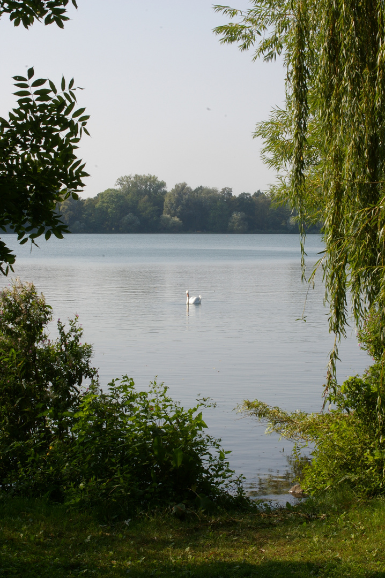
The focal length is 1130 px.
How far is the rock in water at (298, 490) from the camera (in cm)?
1437.5
